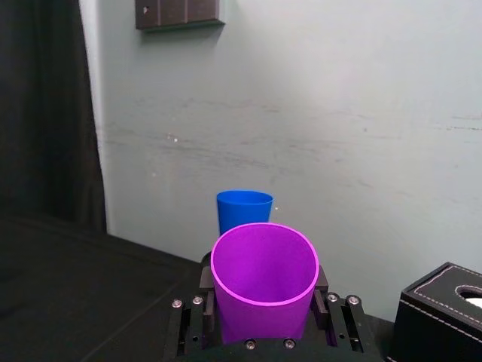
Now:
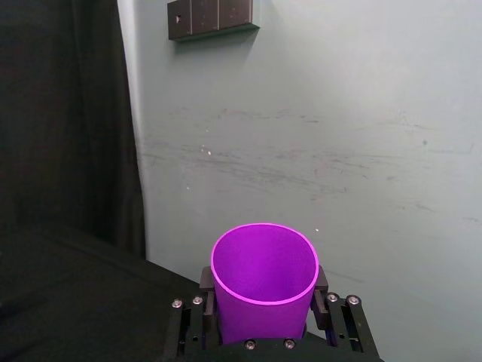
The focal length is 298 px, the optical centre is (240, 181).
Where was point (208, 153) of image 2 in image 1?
[175, 140]
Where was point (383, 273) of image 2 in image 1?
[332, 243]
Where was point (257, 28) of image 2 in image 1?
[223, 24]
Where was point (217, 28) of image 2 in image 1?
[185, 21]
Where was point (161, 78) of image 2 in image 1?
[126, 67]
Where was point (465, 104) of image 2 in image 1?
[395, 98]
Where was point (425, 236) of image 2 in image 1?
[366, 208]
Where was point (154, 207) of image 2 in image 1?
[117, 194]
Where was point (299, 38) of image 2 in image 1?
[261, 35]
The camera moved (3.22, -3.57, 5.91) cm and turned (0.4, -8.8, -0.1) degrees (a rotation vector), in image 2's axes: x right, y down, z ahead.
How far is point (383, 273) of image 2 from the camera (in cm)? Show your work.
Match in image 1: (332, 243)
Lens distortion: small
Without the rotation = (332, 243) rotated by (-0.4, 8.8, 0.1) degrees = (385, 249)
Shift in y = 249 - 273 = -24 px
Pixels from centre = 249 - 181 = 68 px
Depth = (focal length * move down - pixels from centre * move ahead) / shift = (298 * (-3.57) - 68 * 5.91) / (-24) = (-1063.86 - 401.88) / (-24) = -1465.74 / (-24) = 61.1 cm
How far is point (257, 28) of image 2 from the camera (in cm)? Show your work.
Match in image 1: (223, 24)
Lens distortion: small
Without the rotation = (223, 24) rotated by (-0.4, 8.8, 0.1) degrees = (269, 26)
Shift in x = 269 - 257 = 12 px
Pixels from centre = 269 - 240 = 29 px
Depth = (focal length * move right - pixels from centre * move ahead) / shift = (298 * 3.22 - 29 * 5.91) / 12 = (959.56 - 171.39) / 12 = 788.17 / 12 = 65.7 cm
